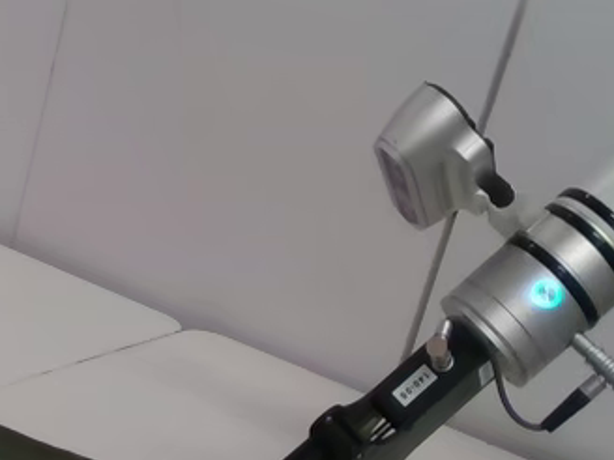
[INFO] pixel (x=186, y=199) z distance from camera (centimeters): 93.8
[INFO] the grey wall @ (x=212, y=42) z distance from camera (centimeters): 91.3
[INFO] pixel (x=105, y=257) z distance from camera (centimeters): 96.9
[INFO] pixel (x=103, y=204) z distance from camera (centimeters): 96.4
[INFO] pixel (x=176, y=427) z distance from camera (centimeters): 71.8
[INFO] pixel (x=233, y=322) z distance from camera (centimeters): 93.6
